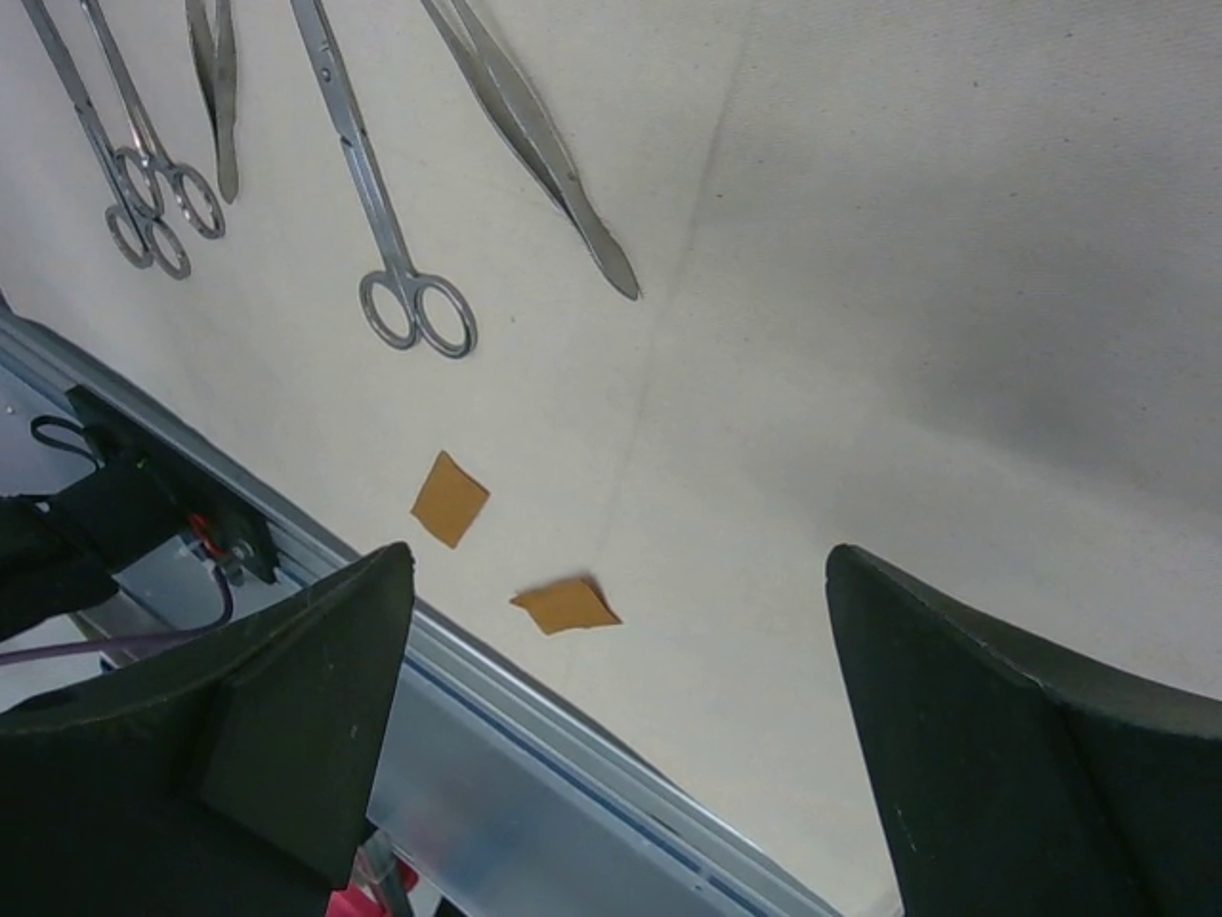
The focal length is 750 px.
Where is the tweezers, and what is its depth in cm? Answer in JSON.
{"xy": [503, 90], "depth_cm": 17.6}
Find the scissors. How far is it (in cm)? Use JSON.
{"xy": [401, 277], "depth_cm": 24.4}
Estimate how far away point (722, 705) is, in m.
0.281
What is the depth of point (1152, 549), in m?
0.153
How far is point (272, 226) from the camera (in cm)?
27.2
